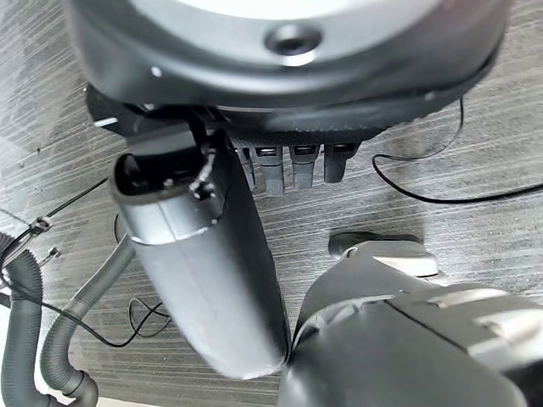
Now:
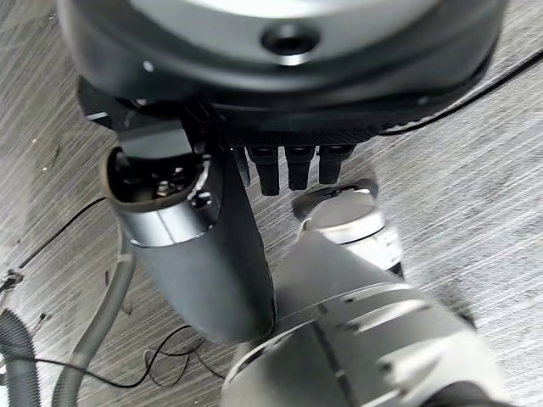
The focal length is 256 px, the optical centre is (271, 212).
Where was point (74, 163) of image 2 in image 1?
hidden
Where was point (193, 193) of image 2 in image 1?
moved
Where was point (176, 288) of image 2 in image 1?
on the gripper
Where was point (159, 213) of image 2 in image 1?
moved
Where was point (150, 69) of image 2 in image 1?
on the gripper
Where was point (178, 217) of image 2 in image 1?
moved
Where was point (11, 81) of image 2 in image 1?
out of view
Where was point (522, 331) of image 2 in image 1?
out of view
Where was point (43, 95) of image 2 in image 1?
hidden
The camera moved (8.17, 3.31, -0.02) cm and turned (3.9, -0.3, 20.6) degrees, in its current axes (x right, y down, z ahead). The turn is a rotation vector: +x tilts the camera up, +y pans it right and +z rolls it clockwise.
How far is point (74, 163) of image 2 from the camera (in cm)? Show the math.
Match in image 1: hidden, so can't triangulate
Depth ≈ 75.2 cm
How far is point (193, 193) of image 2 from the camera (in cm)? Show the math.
Match in image 1: it moved, so can't triangulate
Depth ≈ 6.2 cm
